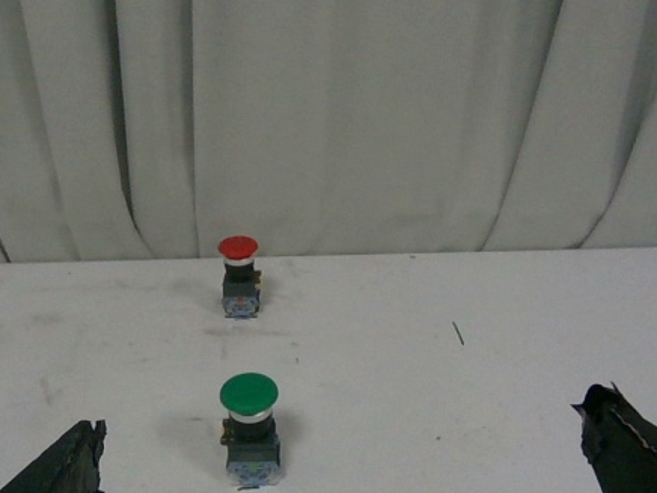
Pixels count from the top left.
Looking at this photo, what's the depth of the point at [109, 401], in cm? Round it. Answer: 48 cm
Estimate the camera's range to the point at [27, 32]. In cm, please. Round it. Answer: 53 cm
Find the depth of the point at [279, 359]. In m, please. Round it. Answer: 0.53 m
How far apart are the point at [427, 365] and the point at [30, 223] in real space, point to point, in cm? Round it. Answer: 45 cm
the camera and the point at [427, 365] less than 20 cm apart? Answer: no
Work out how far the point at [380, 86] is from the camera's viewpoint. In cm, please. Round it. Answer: 60 cm
